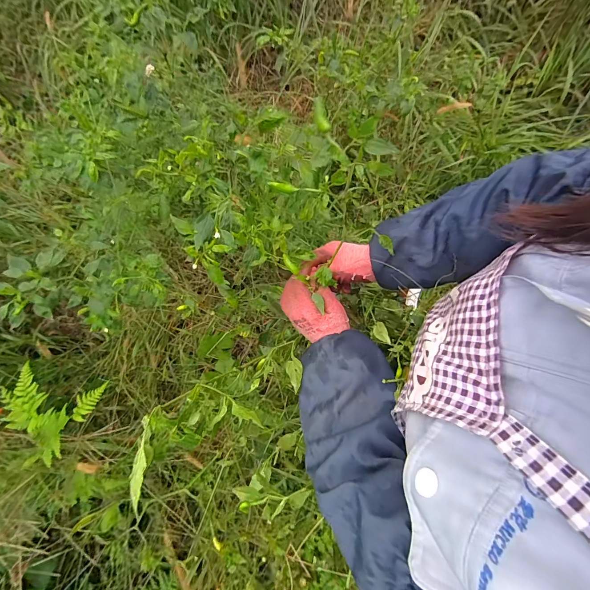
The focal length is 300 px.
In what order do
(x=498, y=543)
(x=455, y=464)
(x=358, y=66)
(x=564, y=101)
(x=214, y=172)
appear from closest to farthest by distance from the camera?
(x=498, y=543), (x=455, y=464), (x=214, y=172), (x=358, y=66), (x=564, y=101)

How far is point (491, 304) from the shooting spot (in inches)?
7.91

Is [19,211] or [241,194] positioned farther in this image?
[19,211]

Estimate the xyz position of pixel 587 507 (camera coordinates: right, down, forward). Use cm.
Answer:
(12.6, 9.1, 13.1)

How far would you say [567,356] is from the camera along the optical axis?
15.5cm

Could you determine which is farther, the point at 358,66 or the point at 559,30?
the point at 559,30

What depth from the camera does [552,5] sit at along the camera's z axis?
1.119 m

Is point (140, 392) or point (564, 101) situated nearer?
point (140, 392)

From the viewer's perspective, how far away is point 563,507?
5.33 inches

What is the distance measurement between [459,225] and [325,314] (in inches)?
7.49

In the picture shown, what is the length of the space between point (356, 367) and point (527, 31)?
1.649m

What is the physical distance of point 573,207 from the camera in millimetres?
192

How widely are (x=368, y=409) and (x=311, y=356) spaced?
0.093m

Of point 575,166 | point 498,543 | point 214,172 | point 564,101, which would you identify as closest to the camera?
point 498,543

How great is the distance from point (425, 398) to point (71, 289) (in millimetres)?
507

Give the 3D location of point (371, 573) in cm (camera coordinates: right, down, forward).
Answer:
(5.7, 20.7, 22.9)

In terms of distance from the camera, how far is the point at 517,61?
3.901 ft

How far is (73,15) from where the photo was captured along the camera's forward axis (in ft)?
3.665

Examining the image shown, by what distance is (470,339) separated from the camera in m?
0.214

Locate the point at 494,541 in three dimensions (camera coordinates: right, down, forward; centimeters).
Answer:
(9.1, 11.3, 13.9)

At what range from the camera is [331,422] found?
336 mm

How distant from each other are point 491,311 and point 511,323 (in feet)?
0.057

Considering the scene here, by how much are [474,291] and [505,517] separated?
0.461 ft
